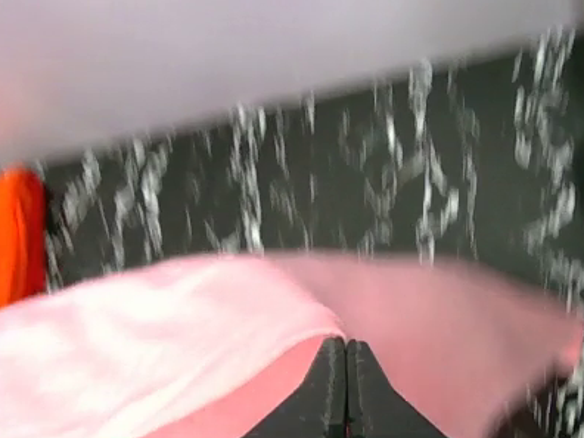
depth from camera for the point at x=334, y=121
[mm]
680 millimeters

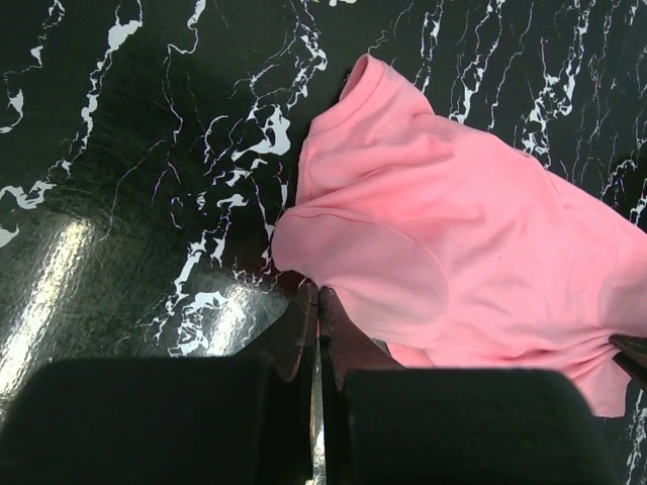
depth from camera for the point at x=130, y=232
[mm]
273 millimeters

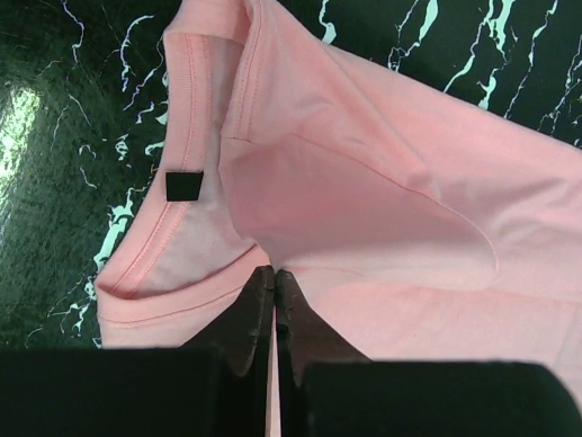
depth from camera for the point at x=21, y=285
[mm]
226 millimeters

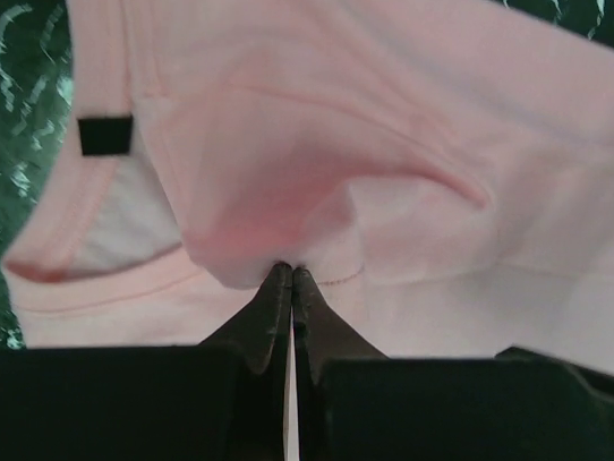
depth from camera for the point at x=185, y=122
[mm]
186 millimeters

